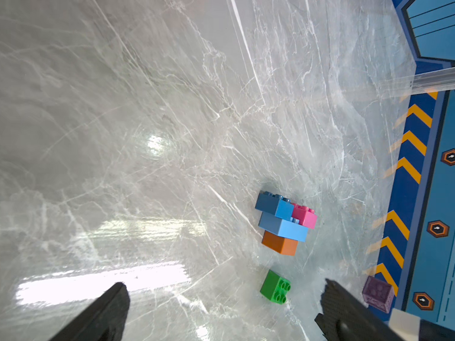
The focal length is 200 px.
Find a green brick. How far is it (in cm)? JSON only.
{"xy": [276, 287], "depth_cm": 27.2}
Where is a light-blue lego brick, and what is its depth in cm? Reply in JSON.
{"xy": [286, 229], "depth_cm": 24.5}
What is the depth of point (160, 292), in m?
0.189
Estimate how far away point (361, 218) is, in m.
0.490
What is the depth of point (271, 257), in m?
0.288
